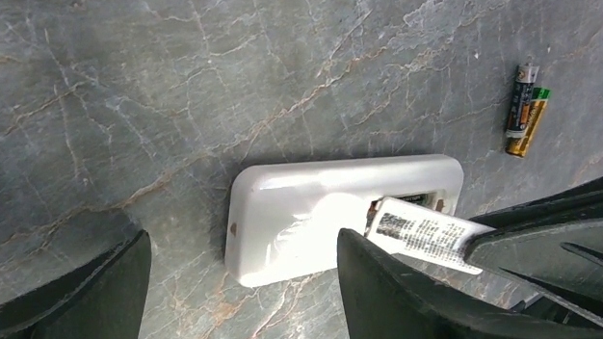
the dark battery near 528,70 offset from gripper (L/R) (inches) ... right by 6
